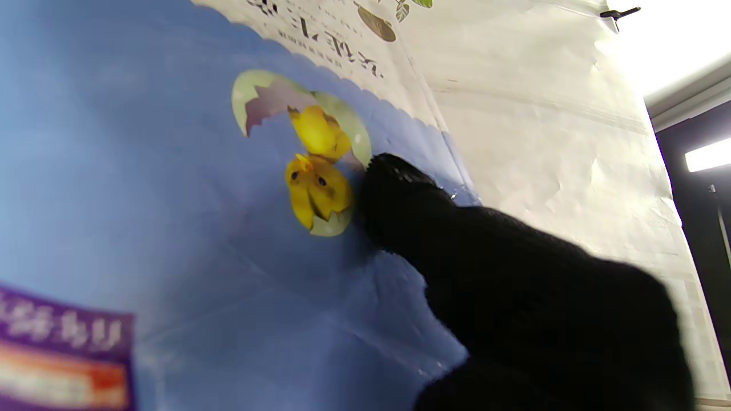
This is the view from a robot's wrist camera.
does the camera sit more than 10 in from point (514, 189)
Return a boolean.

True

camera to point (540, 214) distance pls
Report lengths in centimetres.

About 62.1 cm from the camera.

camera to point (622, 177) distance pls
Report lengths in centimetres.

Maybe 68.1 cm.

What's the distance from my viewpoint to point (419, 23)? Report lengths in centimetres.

The camera is 78.7 cm from point (419, 23).

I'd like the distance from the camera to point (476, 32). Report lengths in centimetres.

Around 79.0 cm.

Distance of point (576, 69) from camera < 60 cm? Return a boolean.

False

